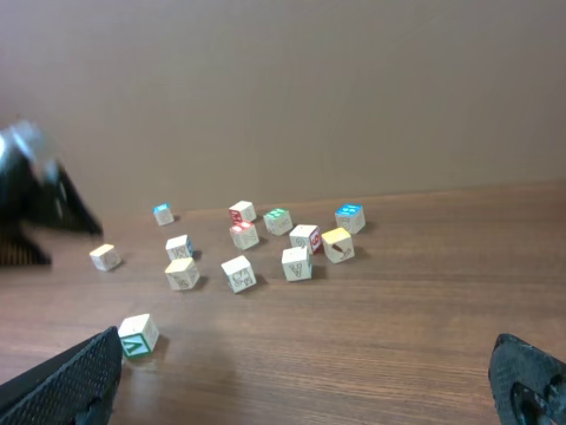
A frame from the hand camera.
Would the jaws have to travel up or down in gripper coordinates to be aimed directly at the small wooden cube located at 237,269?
down
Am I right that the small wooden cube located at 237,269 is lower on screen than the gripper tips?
no
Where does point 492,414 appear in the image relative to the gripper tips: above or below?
below
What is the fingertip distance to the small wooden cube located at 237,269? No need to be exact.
~15in
